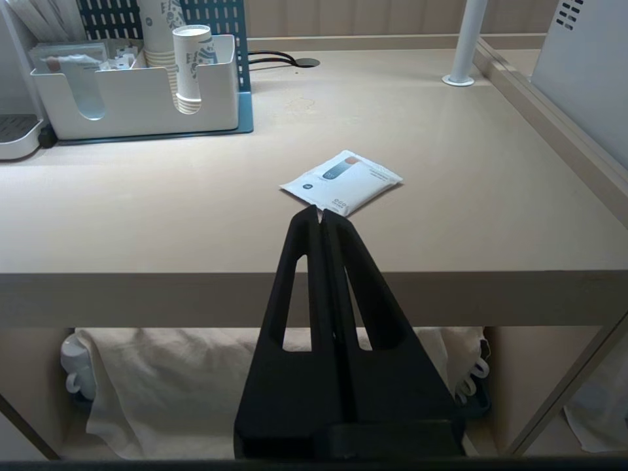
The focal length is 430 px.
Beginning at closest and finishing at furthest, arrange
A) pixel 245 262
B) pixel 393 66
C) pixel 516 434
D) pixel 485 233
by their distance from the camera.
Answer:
1. pixel 245 262
2. pixel 485 233
3. pixel 516 434
4. pixel 393 66

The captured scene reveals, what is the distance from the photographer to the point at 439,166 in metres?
0.599

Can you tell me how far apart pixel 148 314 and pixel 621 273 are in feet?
1.669

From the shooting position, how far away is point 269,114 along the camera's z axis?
0.719 m

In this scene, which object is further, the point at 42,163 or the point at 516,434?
the point at 516,434

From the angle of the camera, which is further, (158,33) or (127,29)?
(127,29)

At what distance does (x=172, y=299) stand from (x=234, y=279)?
7.8 centimetres

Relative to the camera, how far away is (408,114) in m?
0.726

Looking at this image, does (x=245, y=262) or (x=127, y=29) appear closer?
(x=245, y=262)

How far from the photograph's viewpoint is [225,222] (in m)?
0.497

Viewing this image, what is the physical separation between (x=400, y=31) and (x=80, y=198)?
788 mm

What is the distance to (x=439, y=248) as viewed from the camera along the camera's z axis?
472 millimetres

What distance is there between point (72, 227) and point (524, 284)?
1.678 ft

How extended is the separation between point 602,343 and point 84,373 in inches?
31.97

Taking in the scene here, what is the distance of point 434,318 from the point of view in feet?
1.623

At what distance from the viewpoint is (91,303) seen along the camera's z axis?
46.4 cm

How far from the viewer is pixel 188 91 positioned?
0.621 m

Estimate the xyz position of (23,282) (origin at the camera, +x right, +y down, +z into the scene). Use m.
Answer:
(-0.317, 0.052, 0.440)

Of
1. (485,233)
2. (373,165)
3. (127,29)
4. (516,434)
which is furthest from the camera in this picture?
(516,434)

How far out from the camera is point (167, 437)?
791 mm

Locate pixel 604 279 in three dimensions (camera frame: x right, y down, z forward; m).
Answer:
(0.302, 0.046, 0.466)

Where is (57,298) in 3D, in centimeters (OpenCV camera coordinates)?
(-28.9, 7.1, 45.7)

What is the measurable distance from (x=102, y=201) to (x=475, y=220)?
45.8 centimetres
